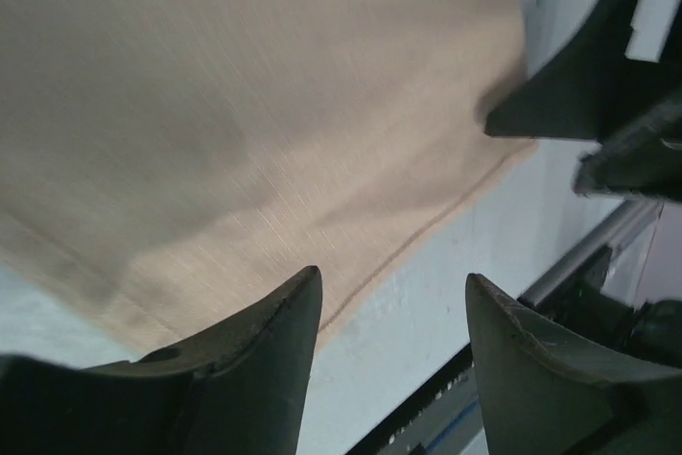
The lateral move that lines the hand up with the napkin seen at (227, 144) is 0.060 m to the left.
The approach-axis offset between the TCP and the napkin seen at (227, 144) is 0.039 m.
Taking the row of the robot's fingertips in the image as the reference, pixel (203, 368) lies below it.
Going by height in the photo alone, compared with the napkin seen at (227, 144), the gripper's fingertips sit lower.
